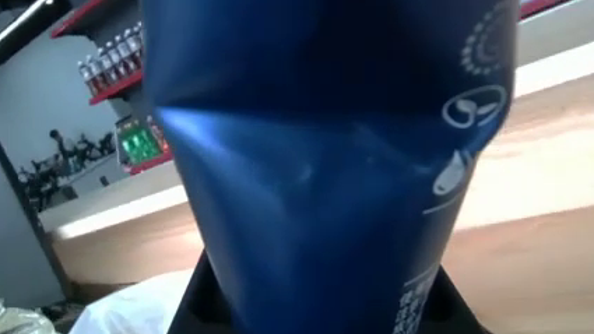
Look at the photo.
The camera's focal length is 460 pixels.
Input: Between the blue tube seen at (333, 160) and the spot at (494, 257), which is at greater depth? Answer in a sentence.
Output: I'd go with the spot at (494, 257).
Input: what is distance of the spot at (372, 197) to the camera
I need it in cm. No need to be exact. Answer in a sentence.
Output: I'd estimate 5 cm.
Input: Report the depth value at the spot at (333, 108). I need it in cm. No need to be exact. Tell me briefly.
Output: Around 5 cm.
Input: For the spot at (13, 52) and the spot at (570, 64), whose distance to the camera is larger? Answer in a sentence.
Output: That's the spot at (13, 52).
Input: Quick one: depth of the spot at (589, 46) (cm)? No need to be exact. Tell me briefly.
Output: Somewhere near 31 cm.
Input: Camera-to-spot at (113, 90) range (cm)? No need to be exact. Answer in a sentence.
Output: The spot at (113, 90) sits about 210 cm away.
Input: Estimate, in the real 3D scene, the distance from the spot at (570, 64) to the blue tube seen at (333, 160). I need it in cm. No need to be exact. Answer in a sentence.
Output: They're about 33 cm apart.
